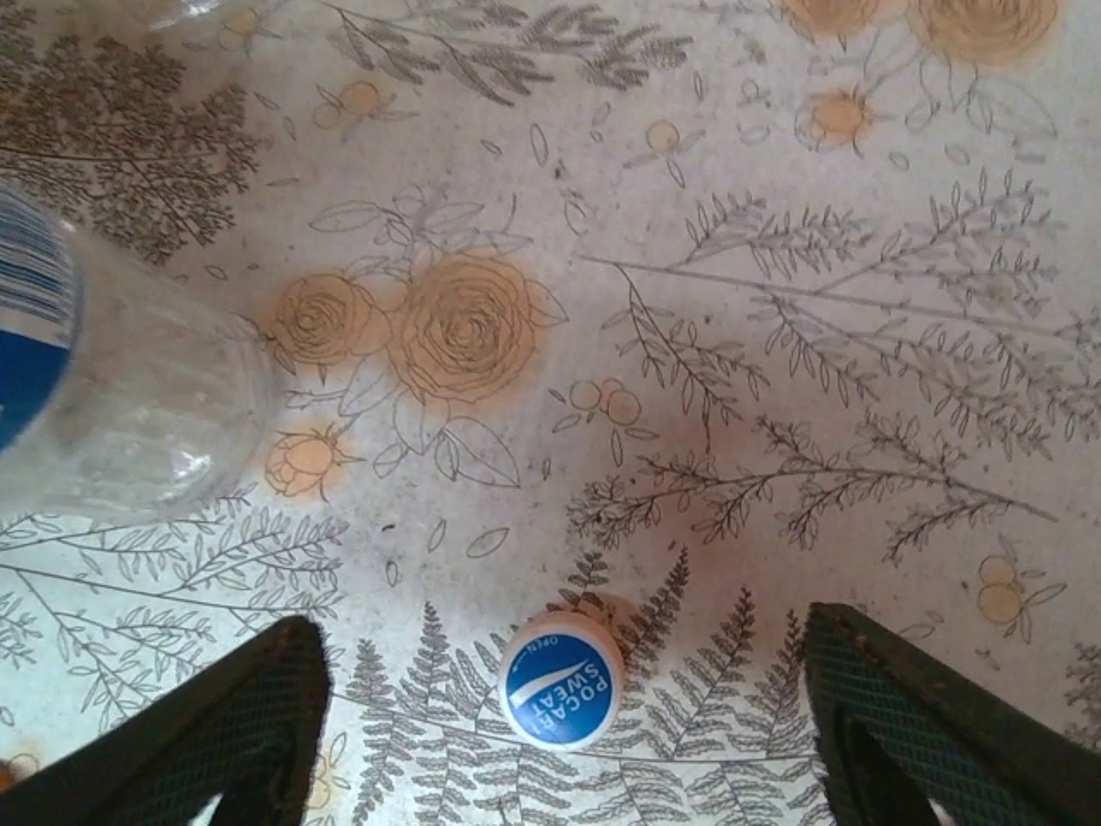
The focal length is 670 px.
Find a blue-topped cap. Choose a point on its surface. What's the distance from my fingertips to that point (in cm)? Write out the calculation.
Where the fingertips would meet: pixel (567, 643), depth ≈ 9.6 cm
Blue-topped cap: pixel (559, 684), depth ≈ 15.3 cm
Ahead = object depth - fingertip depth = 15.3 - 9.6 = 5.7 cm
Right of the fingertips ≈ 0.0 cm
Down from the fingertips ≈ 2.9 cm
Straight-line distance = √(ahead² + right² + down²) = √(5.7² + 0.0² + 2.9²) = 6.4 cm
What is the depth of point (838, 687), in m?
0.085
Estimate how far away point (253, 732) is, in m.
0.075
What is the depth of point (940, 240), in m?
0.178
